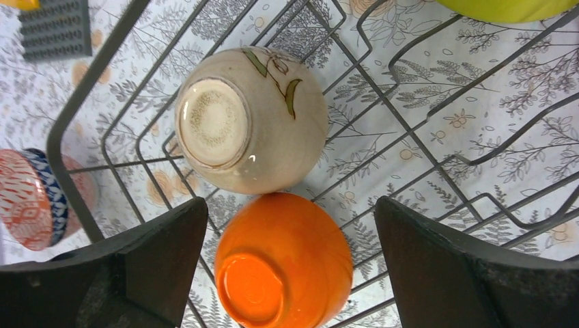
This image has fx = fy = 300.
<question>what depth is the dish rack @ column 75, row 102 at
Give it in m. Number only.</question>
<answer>0.205</answer>
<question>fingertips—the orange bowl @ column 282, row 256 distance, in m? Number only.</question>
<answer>0.064</answer>
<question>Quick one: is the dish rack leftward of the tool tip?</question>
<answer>yep</answer>
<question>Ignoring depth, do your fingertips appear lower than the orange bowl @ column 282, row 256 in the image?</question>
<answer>nope</answer>
